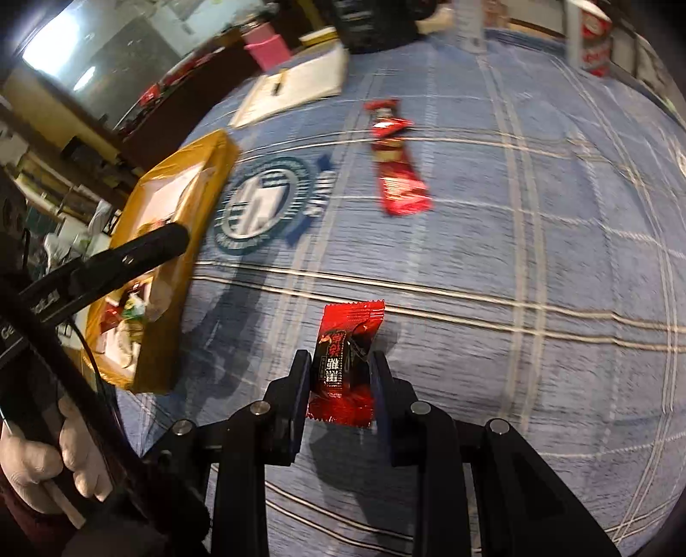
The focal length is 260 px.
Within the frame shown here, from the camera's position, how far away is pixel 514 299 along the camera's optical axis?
13.0cm

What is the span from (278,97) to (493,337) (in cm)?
41.4

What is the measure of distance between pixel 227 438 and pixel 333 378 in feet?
0.19

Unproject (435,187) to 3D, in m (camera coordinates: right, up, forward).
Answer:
(0.070, 0.075, 0.174)

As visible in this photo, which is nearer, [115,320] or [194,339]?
[194,339]

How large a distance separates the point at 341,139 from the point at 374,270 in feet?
0.49

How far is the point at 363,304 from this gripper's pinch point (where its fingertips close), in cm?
3.1

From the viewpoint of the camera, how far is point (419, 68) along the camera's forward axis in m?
0.24

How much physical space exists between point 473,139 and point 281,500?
314 mm

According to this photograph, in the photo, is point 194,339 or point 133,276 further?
point 194,339

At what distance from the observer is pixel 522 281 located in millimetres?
131

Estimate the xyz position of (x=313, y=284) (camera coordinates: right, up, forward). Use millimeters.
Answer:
(-19, 3, 181)

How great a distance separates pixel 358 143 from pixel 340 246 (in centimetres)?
11.1

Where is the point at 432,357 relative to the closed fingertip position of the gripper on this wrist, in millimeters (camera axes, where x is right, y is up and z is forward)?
(50, -1, 9)

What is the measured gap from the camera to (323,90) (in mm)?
267

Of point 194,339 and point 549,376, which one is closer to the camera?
point 549,376

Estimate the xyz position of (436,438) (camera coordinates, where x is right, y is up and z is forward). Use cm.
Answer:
(2.7, -4.2, 6.2)

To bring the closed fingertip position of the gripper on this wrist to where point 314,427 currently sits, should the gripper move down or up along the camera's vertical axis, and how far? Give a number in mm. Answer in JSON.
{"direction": "down", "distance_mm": 48}

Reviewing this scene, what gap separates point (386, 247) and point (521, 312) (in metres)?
0.10

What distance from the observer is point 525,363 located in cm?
11.6

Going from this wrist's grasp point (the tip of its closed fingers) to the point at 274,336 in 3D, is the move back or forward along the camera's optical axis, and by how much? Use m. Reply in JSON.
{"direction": "forward", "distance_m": 0.049}

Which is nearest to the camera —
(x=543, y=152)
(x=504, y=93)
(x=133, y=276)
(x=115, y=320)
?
(x=133, y=276)

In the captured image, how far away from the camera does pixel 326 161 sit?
223 millimetres

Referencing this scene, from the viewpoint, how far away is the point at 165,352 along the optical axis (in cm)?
19.7

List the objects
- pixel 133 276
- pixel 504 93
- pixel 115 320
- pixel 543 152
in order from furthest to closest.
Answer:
pixel 115 320 → pixel 504 93 → pixel 543 152 → pixel 133 276

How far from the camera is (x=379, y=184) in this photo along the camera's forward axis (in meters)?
0.19

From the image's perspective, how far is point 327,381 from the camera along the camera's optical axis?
4.41 inches
